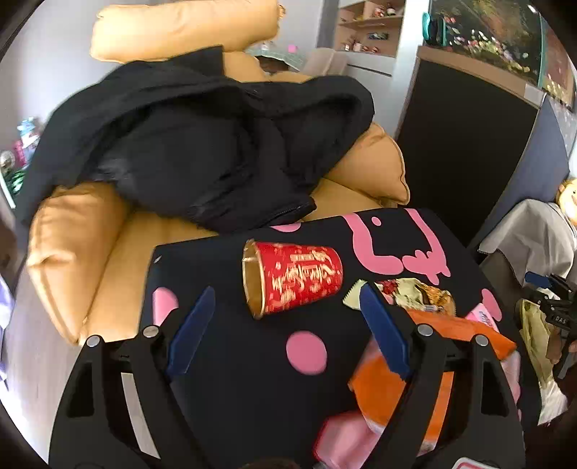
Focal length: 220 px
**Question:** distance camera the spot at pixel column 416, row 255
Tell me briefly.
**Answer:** The spot at pixel column 416, row 255 sits about 31.5cm away.

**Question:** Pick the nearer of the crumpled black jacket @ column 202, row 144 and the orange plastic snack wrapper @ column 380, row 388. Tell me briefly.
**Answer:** Pretty sure it's the orange plastic snack wrapper.

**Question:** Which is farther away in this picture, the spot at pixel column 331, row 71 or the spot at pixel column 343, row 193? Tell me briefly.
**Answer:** The spot at pixel column 331, row 71 is more distant.

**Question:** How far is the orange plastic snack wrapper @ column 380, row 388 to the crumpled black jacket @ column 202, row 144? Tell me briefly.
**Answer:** The distance is about 34.3cm.

